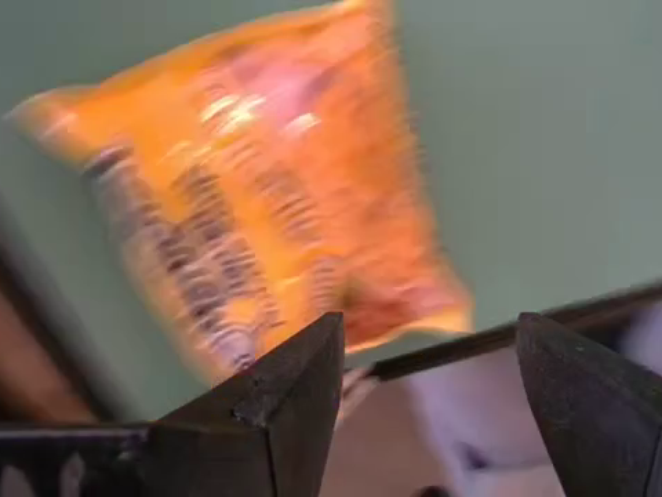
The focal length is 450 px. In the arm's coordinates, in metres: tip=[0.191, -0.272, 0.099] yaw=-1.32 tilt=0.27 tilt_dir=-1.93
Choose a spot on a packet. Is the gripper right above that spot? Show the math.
Packet: pixel (242, 142)
Going straight down, the gripper lands at: (366, 193)
Error right in the picture: about -0.047 m
Error up in the picture: about 0.025 m
Picture right, in the arm's axes = (cos(yaw), sin(yaw)) = (cos(-1.32), sin(-1.32)) = (0.248, -0.969)
Picture up, in the arm's axes = (-sin(yaw), cos(yaw)) = (0.969, 0.248)
Move = error right * picture right + error up * picture up = -0.047 * (0.248, -0.969) + 0.025 * (0.969, 0.248) = (0.013, 0.052) m
New position = tip + move = (0.191, -0.272) + (0.013, 0.052) = (0.204, -0.220) m
Distance to move = sqrt(0.013^2 + 0.052^2) = 0.054 m
Lined up (within 0.02 m)? 0.054 >= 0.02, so no
